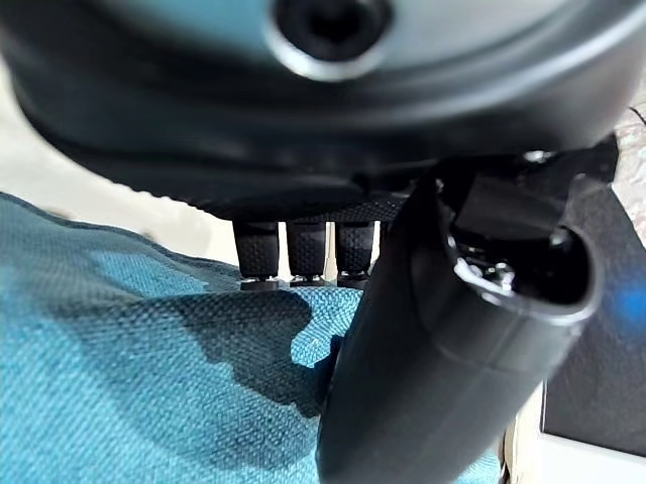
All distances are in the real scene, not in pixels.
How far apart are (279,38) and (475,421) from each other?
0.09 metres

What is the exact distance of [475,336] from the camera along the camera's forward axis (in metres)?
0.07

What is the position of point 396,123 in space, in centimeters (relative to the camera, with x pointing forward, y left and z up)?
(6.3, -1.2, 2.7)

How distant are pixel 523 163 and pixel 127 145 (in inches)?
3.65

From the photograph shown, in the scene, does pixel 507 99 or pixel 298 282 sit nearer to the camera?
pixel 507 99

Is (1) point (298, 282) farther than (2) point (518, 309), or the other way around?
(1) point (298, 282)

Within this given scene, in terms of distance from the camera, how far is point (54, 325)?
0.299 feet

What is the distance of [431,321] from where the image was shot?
0.07 meters

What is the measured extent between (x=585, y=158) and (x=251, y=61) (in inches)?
3.00

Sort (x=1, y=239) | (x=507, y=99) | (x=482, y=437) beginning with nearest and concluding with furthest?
(x=507, y=99)
(x=482, y=437)
(x=1, y=239)

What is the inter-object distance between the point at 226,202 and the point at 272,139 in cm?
3.2

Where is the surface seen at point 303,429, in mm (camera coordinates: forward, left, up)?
(107, 12, -61)

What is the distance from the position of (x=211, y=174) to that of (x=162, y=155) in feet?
0.04

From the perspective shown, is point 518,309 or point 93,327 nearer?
point 518,309

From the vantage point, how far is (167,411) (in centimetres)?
9.9

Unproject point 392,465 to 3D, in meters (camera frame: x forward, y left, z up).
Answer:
(0.089, -0.016, -0.061)

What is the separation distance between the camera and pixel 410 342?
7.5cm

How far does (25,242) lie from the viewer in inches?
4.66

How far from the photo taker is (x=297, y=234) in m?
0.13

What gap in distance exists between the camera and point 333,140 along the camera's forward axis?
0.07 meters

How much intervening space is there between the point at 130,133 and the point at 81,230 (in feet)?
0.32

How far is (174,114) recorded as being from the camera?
6.3 cm

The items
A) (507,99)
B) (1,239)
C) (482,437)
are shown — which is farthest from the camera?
(1,239)
